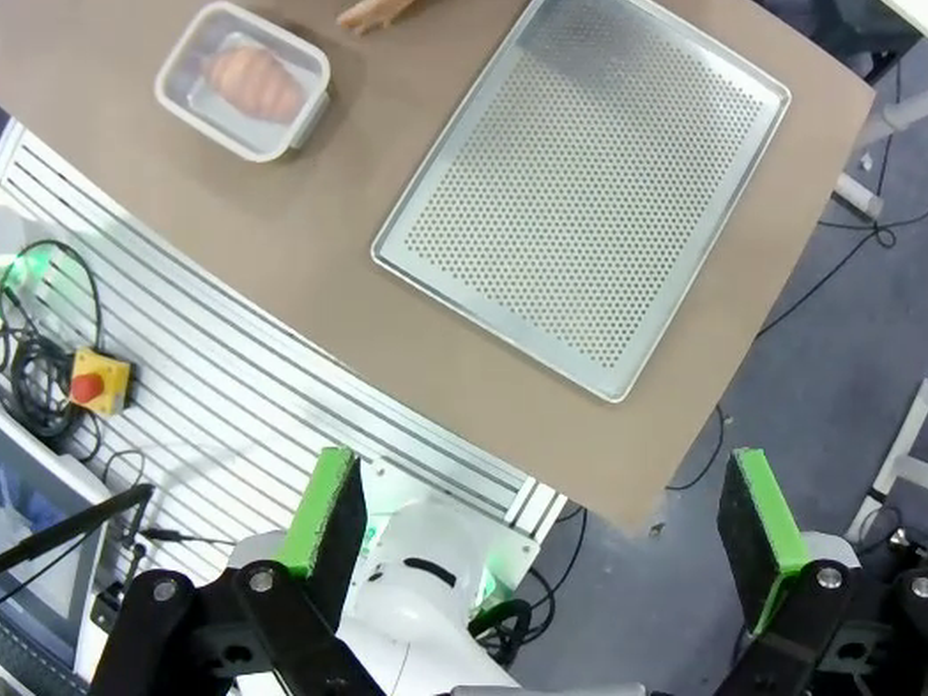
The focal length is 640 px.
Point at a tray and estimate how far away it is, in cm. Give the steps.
Pixel: (584, 175)
Endpoints: (462, 100), (710, 251)
Size in the image = √((710 - 462)² + (251 - 100)²) = 290 px
Actual size ≈ 31.1 cm
Distance = focal length × actual size / size in the image = 640 × 31.1 / 290 = 68.6 cm
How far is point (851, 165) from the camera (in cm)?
160.7
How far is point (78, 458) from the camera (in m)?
0.753
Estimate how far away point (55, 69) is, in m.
0.644
